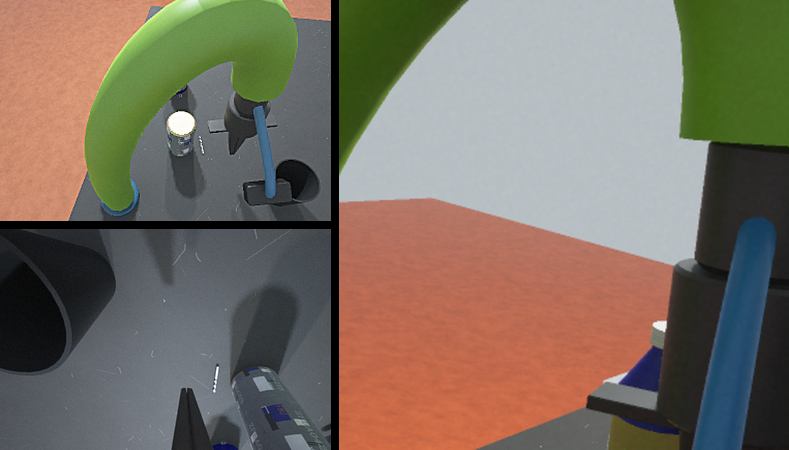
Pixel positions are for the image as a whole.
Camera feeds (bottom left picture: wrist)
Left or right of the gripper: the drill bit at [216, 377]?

right

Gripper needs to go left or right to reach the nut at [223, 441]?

right

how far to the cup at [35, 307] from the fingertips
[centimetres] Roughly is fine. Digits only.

15

